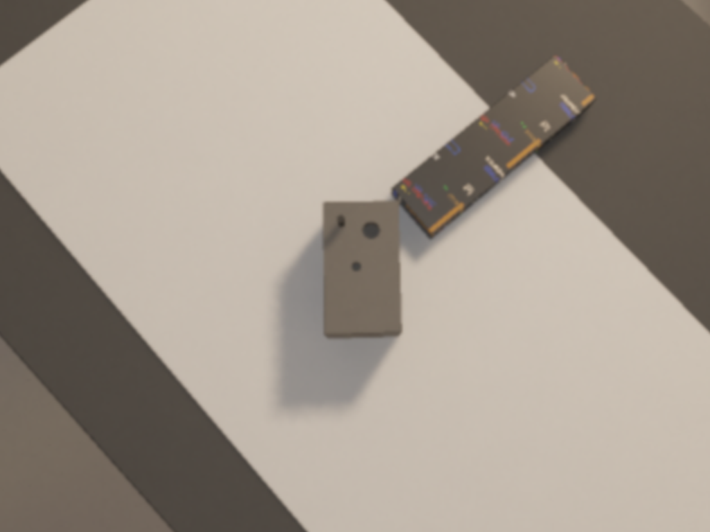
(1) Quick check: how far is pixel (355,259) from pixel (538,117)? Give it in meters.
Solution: 0.180
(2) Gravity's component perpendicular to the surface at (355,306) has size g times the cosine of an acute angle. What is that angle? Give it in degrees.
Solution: 0
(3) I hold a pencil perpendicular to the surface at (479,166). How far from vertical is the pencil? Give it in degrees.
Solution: 0
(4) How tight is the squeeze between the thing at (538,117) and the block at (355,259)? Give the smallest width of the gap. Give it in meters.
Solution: 0.008
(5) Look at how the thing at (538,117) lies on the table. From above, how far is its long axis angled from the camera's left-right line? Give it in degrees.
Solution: 40
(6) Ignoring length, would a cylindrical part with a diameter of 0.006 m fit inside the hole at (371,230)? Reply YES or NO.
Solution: YES
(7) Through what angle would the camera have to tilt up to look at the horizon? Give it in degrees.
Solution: 82
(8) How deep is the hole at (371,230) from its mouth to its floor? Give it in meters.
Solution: 0.010
